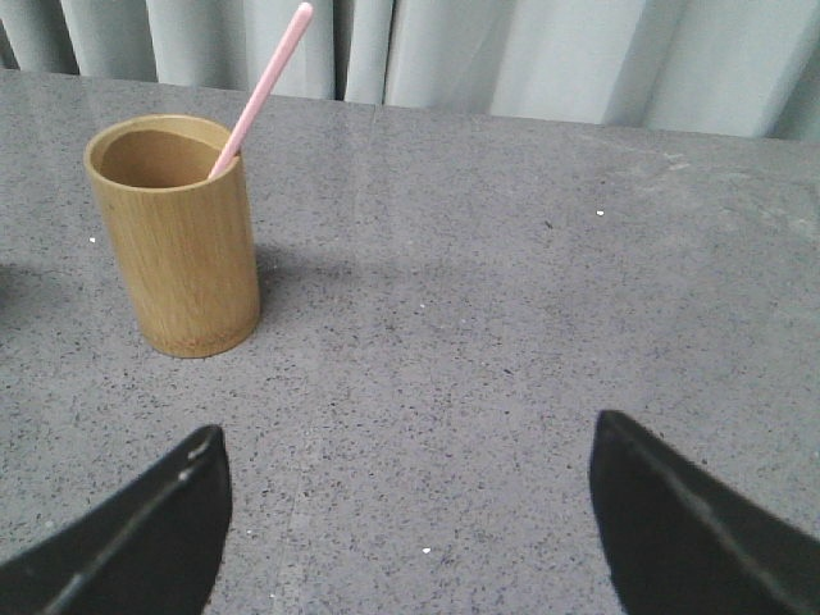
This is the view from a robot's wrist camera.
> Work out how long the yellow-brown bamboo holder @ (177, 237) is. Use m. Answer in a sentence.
The overall length of the yellow-brown bamboo holder @ (177, 237) works out to 0.148 meters.
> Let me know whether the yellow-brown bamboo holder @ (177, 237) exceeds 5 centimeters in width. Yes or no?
yes
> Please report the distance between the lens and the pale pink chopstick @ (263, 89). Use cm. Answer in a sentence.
From the lens, the pale pink chopstick @ (263, 89) is about 31.9 centimeters away.
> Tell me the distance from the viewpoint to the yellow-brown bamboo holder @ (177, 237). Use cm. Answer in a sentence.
The distance between the lens and the yellow-brown bamboo holder @ (177, 237) is 33.5 centimeters.
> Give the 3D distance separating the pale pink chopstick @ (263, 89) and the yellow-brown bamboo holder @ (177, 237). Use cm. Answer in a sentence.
Measured point to point, the pale pink chopstick @ (263, 89) and the yellow-brown bamboo holder @ (177, 237) are 9.0 centimeters apart.
